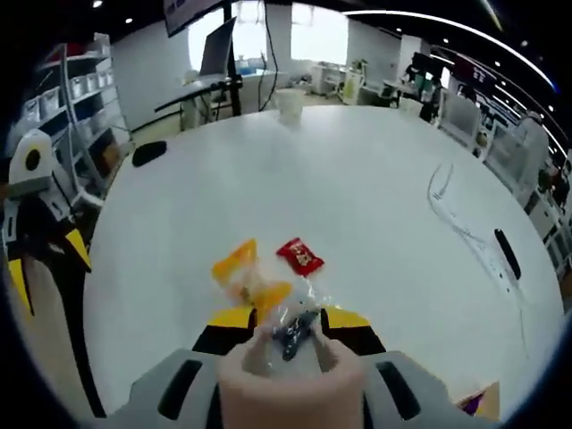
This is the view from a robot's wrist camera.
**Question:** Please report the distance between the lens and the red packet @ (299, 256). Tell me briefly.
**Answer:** Somewhere near 177 millimeters.

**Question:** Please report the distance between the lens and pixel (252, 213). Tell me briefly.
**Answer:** Somewhere near 232 millimeters.

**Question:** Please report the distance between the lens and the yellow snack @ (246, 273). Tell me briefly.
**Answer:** Somewhere near 155 millimeters.

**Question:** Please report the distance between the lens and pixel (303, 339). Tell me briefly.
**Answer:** Somewhere near 135 millimeters.

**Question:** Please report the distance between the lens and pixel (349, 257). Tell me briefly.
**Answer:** Somewhere near 191 millimeters.

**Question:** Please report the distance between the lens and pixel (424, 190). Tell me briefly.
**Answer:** Somewhere near 272 millimeters.

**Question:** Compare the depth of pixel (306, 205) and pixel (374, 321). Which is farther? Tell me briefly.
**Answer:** Pixel (306, 205) is further away.

